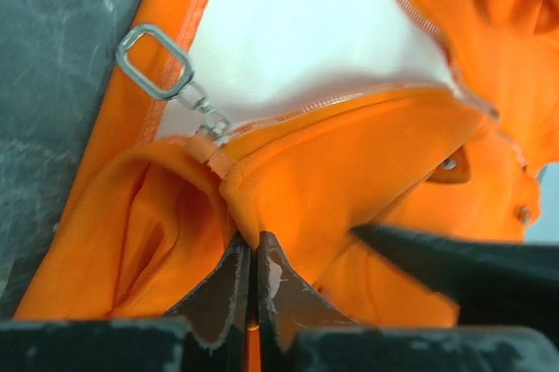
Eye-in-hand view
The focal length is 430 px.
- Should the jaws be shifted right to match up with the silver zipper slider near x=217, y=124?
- No
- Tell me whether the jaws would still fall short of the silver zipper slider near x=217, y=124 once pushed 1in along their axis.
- Yes
